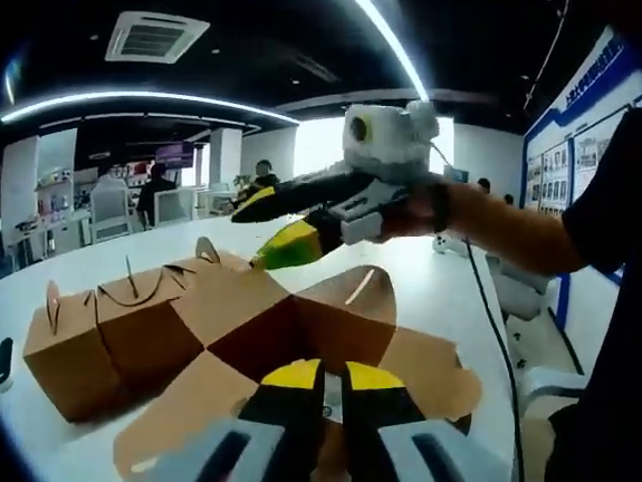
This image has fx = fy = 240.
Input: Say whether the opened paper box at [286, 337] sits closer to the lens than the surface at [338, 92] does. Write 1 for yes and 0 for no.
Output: 1
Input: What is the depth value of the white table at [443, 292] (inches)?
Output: About 16 in
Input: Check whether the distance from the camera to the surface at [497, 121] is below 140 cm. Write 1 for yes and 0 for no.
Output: 0
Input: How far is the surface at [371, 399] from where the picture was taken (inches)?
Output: About 3 in
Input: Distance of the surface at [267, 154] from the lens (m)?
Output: About 5.46 m
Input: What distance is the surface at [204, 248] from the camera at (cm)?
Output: About 26 cm
